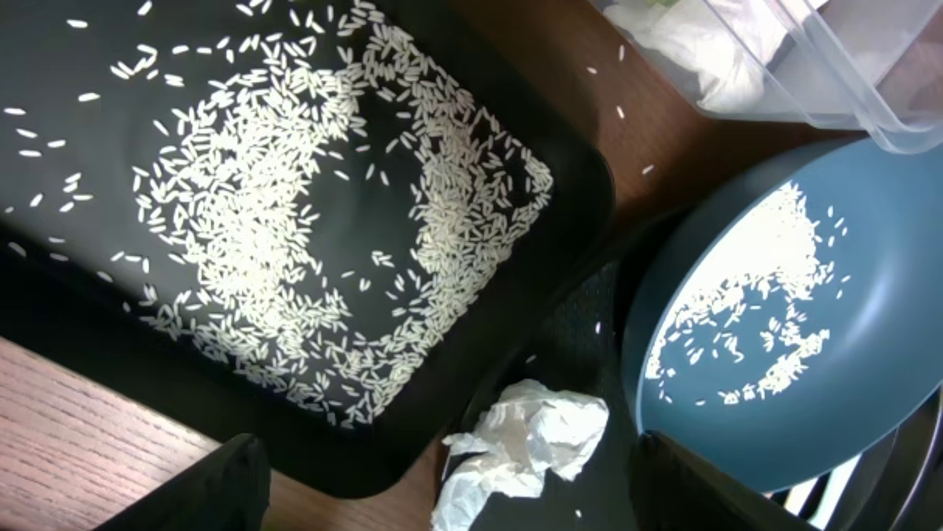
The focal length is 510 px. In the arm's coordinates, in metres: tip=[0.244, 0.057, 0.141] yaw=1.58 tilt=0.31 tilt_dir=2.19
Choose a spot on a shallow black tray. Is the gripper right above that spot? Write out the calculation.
Shallow black tray: at (37, 301)
Where the gripper would land: (366, 269)
Gap right in the picture ≈ -0.128 m
Gap up in the picture ≈ -0.004 m
Picture right, in the arm's axes = (cos(yaw), sin(yaw)) = (cos(1.58), sin(1.58)) = (-0.009, 1.000)
Picture up, in the arm's axes = (-sin(yaw), cos(yaw)) = (-1.000, -0.009)
Move = gap right × picture right + gap up × picture up = -0.128 × (-0.009, 1.000) + (-0.004) × (-1.000, -0.009) = (0.005, -0.128) m
Goal = tip + move = (0.244, 0.057) + (0.005, -0.128) = (0.249, -0.071) m
Distance to move = √(0.005² + (-0.128)²) = 0.128 m
Lined up (within 0.02 m)? 0.128 ≥ 0.02, so no
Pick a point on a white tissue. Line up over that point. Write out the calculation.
White tissue: at (537, 432)
Where the gripper would land: (366, 269)
Gap right in the picture ≈ 0.075 m
Gap up in the picture ≈ -0.076 m
Picture right, in the arm's axes = (cos(yaw), sin(yaw)) = (cos(1.58), sin(1.58)) = (-0.009, 1.000)
Picture up, in the arm's axes = (-sin(yaw), cos(yaw)) = (-1.000, -0.009)
Move = gap right × picture right + gap up × picture up = 0.075 × (-0.009, 1.000) + (-0.076) × (-1.000, -0.009) = (0.075, 0.076) m
Goal = tip + move = (0.244, 0.057) + (0.075, 0.076) = (0.319, 0.133) m
Distance to move = √(0.075² + 0.076²) = 0.107 m
Lined up to begin with (within 0.02 m)? 0.107 ≥ 0.02, so no
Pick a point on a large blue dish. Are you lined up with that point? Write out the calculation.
Large blue dish: at (776, 440)
Where the gripper would land: (366, 269)
Gap right in the picture ≈ 0.239 m
Gap up in the picture ≈ -0.114 m
Picture right, in the arm's axes = (cos(yaw), sin(yaw)) = (cos(1.58), sin(1.58)) = (-0.009, 1.000)
Picture up, in the arm's axes = (-sin(yaw), cos(yaw)) = (-1.000, -0.009)
Move = gap right × picture right + gap up × picture up = 0.239 × (-0.009, 1.000) + (-0.114) × (-1.000, -0.009) = (0.112, 0.240) m
Goal = tip + move = (0.244, 0.057) + (0.112, 0.240) = (0.356, 0.297) m
Distance to move = √(0.112² + 0.240²) = 0.265 m
Lined up (within 0.02 m)? 0.265 ≥ 0.02, so no
